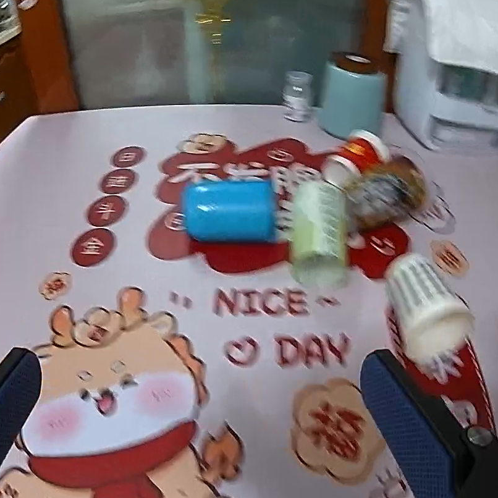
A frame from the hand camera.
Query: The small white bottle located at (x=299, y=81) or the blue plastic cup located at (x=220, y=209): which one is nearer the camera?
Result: The blue plastic cup.
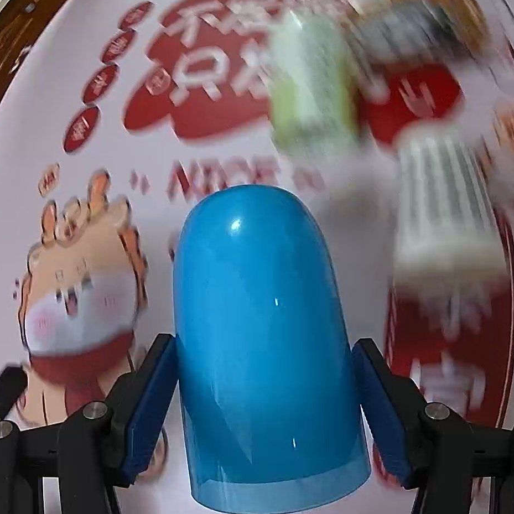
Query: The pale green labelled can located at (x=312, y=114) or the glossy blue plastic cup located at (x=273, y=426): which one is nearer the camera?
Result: The glossy blue plastic cup.
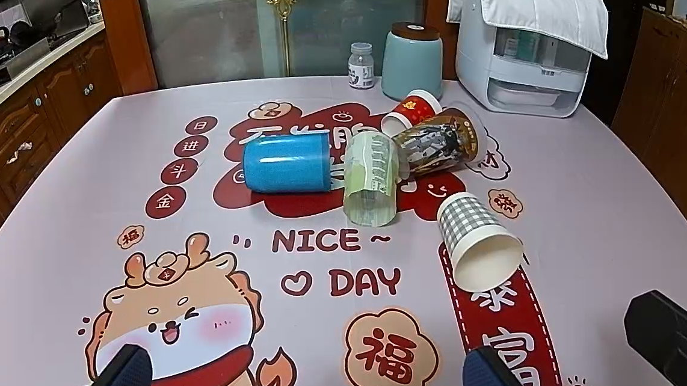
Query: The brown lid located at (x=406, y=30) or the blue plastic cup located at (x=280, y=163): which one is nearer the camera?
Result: The blue plastic cup.
